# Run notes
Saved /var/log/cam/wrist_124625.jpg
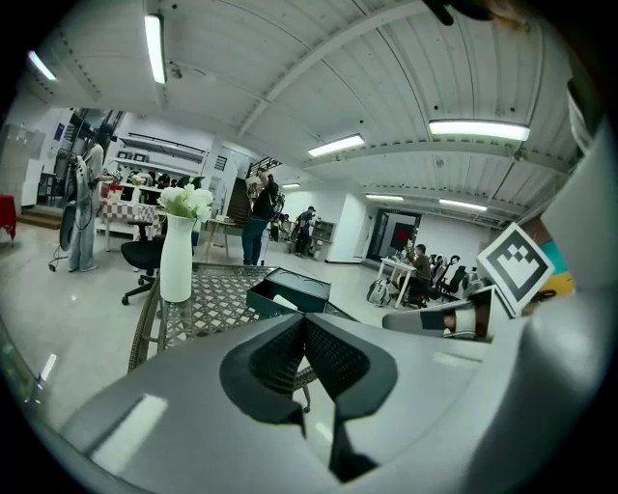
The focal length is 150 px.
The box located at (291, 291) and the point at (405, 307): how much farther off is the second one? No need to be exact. About 1.8 metres.
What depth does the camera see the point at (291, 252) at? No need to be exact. About 4.8 metres.
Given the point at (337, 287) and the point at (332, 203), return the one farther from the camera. The point at (332, 203).
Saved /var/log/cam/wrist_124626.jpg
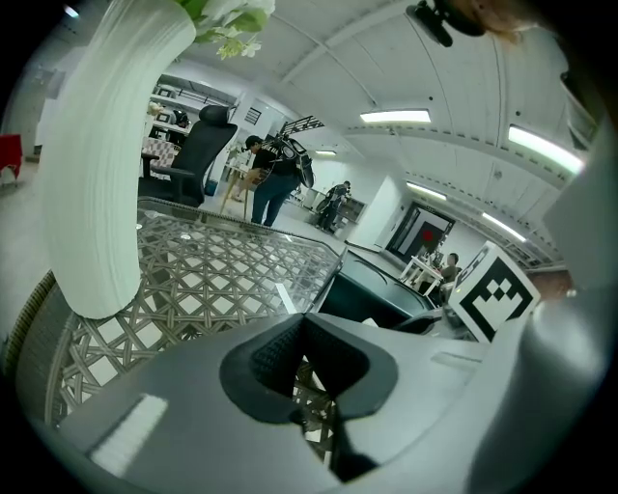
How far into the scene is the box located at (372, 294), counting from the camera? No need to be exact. About 0.2 metres.
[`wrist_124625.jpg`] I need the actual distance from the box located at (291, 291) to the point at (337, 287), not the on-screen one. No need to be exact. About 2.4 metres.
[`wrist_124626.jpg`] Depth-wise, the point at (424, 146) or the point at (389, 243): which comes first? The point at (424, 146).
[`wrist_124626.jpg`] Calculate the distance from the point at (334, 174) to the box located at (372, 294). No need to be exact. About 5.2 metres.
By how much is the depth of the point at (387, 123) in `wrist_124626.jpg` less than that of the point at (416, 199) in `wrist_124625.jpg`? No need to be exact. 1.6 metres.
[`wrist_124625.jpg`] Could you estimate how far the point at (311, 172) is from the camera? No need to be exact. About 4.4 metres.
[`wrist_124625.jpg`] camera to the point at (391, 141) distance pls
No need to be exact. About 2.1 metres.
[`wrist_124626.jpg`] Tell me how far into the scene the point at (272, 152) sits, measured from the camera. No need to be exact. About 1.5 metres.
